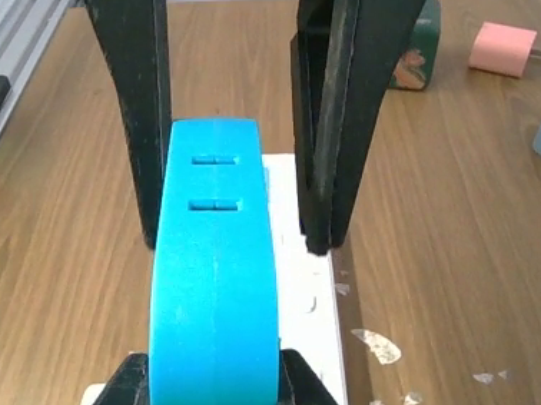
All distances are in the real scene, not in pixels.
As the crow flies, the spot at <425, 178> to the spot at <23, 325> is 27.5 cm.
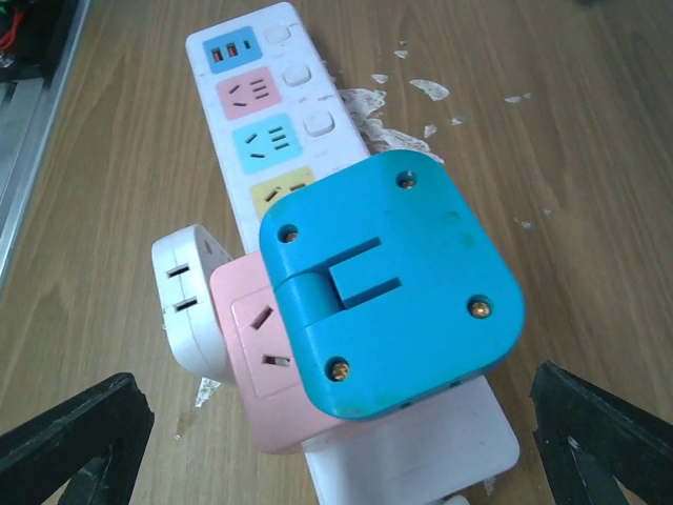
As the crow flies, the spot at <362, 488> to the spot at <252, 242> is 11.7 cm.
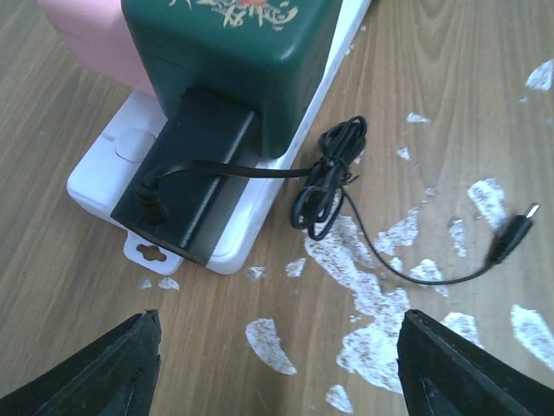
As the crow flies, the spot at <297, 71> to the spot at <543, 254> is 15.2 cm.
